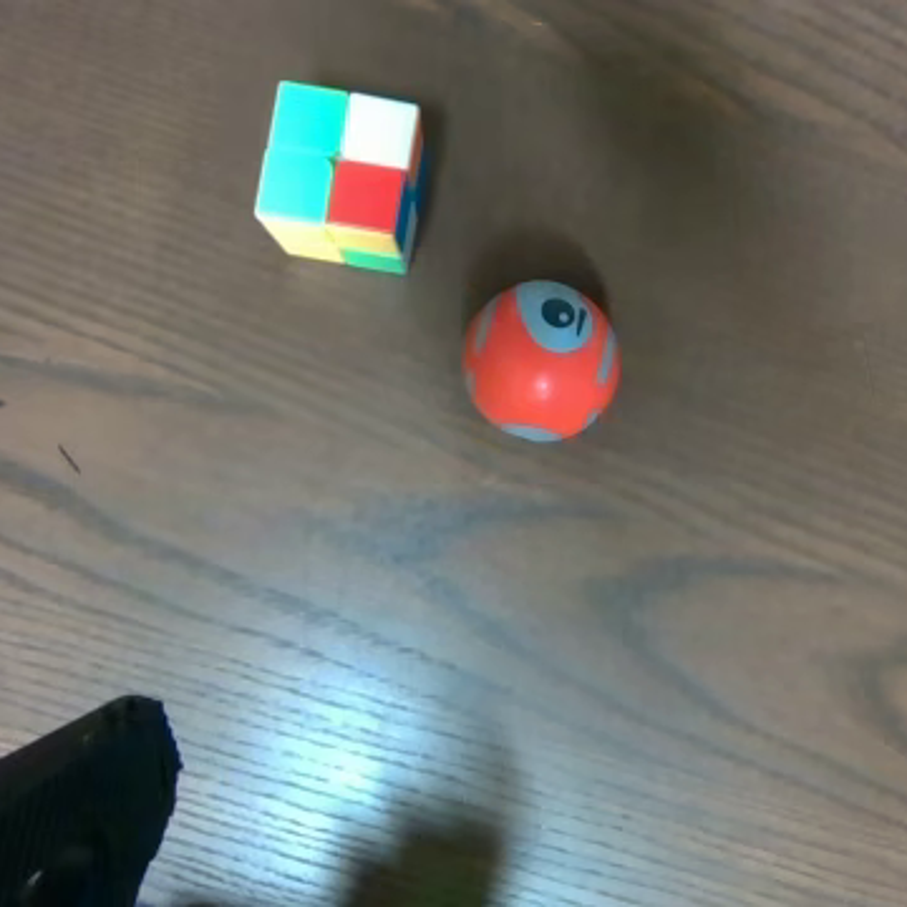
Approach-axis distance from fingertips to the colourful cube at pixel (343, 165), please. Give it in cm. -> Around 23.0 centimetres to go.
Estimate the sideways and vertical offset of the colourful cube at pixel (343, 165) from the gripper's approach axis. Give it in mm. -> You'd move 71 millimetres to the left and 37 millimetres up.
